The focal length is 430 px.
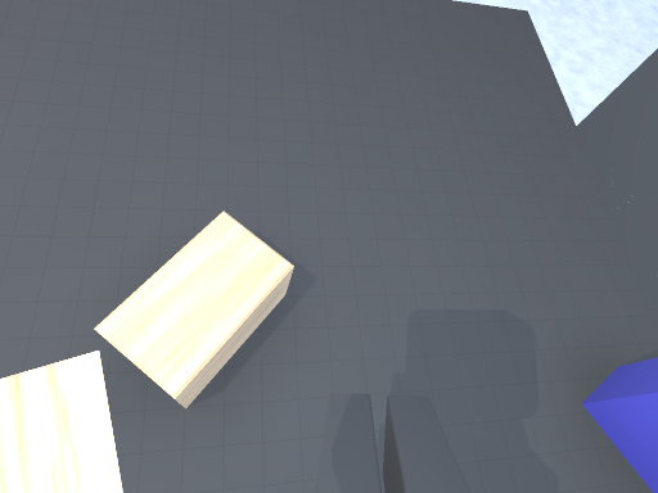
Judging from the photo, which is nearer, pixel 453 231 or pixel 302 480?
pixel 302 480

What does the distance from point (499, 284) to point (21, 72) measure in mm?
312

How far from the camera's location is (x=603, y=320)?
0.259 meters

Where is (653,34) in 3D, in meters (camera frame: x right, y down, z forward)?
(1.506, -0.987, 1.977)

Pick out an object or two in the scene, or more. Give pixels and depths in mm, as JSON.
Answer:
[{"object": "block", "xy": [199, 307], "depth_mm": 173}]

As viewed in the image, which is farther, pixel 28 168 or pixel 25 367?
pixel 28 168

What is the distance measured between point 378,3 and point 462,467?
1.116 ft

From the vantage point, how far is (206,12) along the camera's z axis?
12.07 inches

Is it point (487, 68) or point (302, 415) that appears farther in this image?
point (487, 68)

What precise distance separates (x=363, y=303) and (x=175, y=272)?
0.101 metres

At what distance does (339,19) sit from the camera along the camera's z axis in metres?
0.331

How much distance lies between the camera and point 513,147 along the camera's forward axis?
30.8cm

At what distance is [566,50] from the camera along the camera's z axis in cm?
178.4

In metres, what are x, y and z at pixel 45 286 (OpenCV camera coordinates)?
(-0.136, 0.019, 0.205)

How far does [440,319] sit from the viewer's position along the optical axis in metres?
0.238

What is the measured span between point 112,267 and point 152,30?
0.573 ft

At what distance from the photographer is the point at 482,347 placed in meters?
0.235

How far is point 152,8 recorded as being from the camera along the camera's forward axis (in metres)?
0.298
